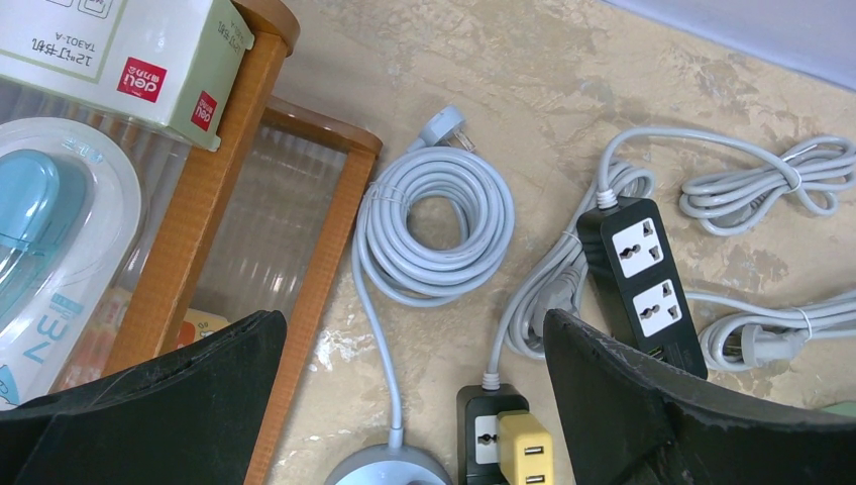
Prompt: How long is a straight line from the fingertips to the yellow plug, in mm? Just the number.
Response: 167

